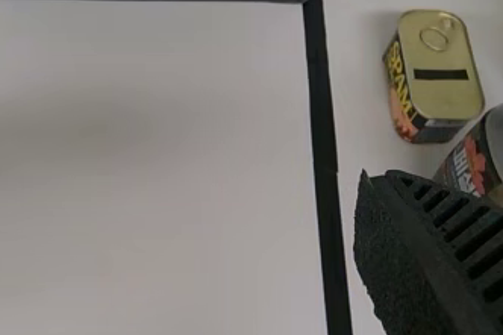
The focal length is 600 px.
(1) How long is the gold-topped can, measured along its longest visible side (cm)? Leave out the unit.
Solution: 11.0
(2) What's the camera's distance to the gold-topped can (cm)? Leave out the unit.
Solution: 46.8
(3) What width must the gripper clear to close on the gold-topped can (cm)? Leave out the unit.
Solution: 6.6
